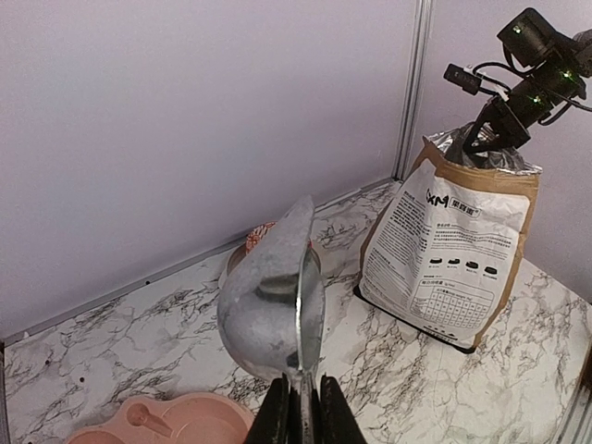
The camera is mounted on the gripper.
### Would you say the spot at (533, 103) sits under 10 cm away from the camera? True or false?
False.

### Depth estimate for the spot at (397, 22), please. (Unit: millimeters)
668 mm.

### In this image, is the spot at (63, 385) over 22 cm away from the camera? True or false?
True.

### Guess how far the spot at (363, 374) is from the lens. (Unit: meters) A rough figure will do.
0.44 m.

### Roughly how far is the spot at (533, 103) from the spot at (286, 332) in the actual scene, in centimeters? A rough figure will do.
43 cm.

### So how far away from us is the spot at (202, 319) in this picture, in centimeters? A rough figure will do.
51 cm.

